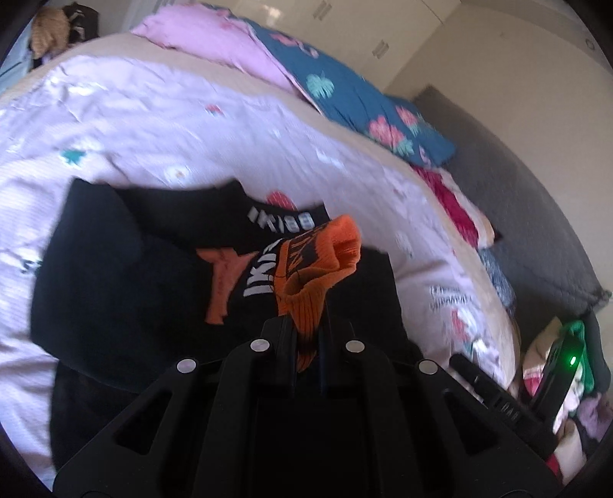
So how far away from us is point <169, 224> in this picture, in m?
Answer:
0.206
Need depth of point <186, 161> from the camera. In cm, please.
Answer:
28.2
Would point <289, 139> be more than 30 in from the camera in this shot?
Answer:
No.
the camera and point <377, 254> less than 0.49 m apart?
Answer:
Yes.
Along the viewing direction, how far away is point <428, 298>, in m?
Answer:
0.409
